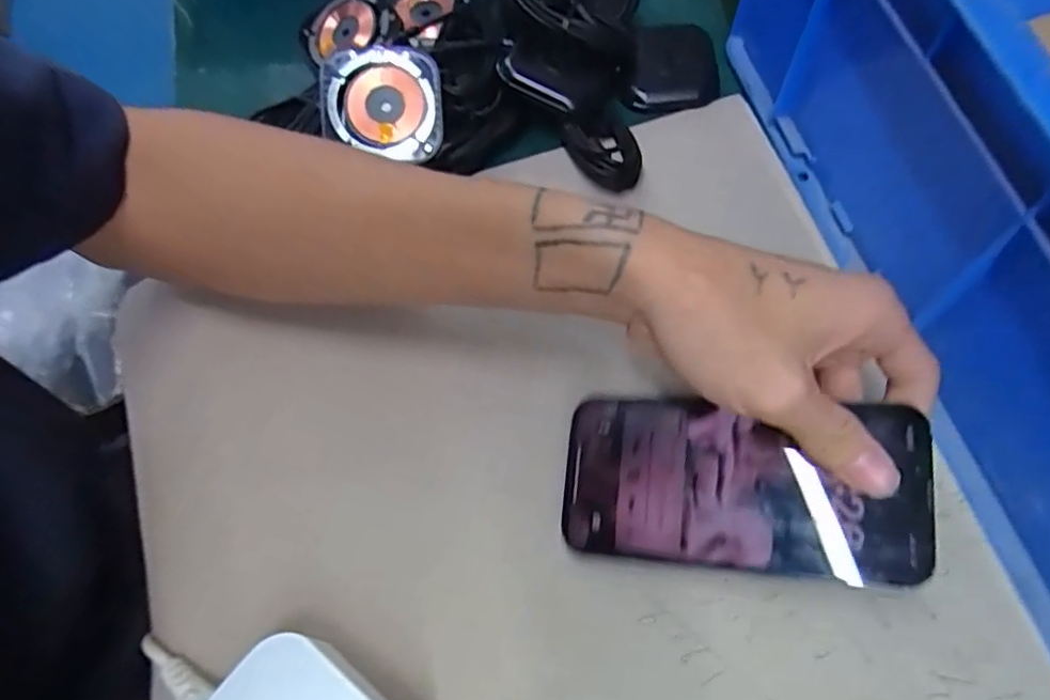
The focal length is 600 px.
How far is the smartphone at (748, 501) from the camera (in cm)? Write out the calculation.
Edges: (564, 482), (934, 498)
Physical size across the line of sight ≈ 15.2 cm
Size in pixels = √((934 − 564)² + (498 − 482)²) = 370 px
Depth = focal length × physical size / size in pixels = 600 × 15.2 / 370 = 24.6 cm
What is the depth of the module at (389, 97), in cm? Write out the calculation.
Edges: (319, 104), (442, 104)
Physical size across the line of sight ≈ 6.4 cm
Size in pixels = 442 − 319 = 123 px
Depth = focal length × physical size / size in pixels = 600 × 6.4 / 123 = 31.2 cm
